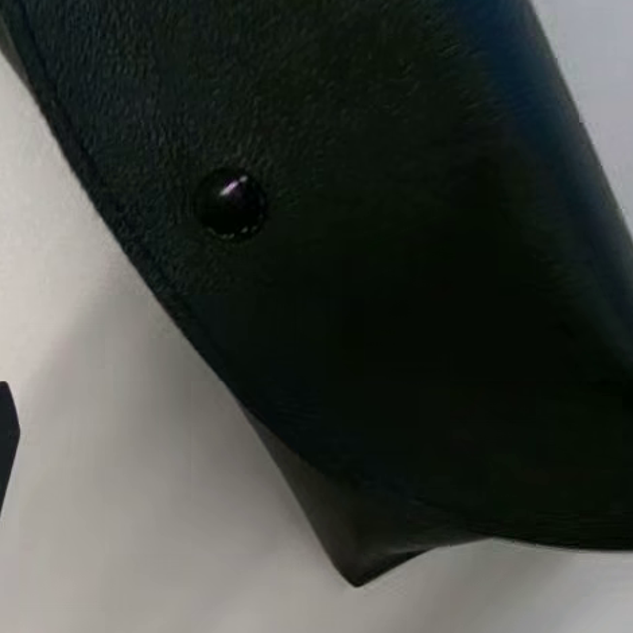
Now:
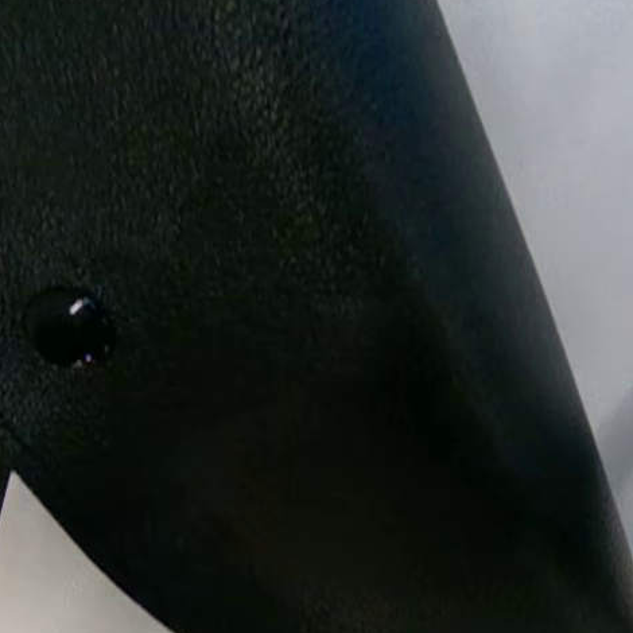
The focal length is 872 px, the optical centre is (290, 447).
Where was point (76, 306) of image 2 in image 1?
[232, 185]
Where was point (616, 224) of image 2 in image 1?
[621, 167]
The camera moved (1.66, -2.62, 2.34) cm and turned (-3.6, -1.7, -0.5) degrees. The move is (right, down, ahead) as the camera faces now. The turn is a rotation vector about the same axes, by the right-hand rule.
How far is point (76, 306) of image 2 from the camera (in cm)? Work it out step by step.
Match in image 1: (232, 185)
Lens distortion: small
Corrected for the turn = (232, 185) rotated by (3.6, 1.7, 0.5) degrees = (260, 124)
Shift in x = 260 − 76 = 184 px
Pixels from centre = 260 − 290 = -30 px
Depth = (focal length × move right − pixels from centre × move ahead) / shift = (872 × 1.66 − (-30) × 2.34) / 184 = (1447.52 − (-70.2)) / 184 = 1517.72 / 184 = 8.2 cm
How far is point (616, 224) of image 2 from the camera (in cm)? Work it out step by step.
Match in image 1: (621, 167)
Lens distortion: small
Corrected for the turn = (621, 167) rotated by (3.6, 1.7, 0.5) degrees = (662, 105)
Shift in y = 105 − 224 = -119 px
Pixels from centre = 105 − 447 = -342 px
Depth = (focal length × move down − pixels from centre × move ahead) / shift = (872 × (-2.62) − (-342) × 2.34) / (-119) = (-2284.64 − (-800.28)) / (-119) = -1484.36 / (-119) = 12.5 cm
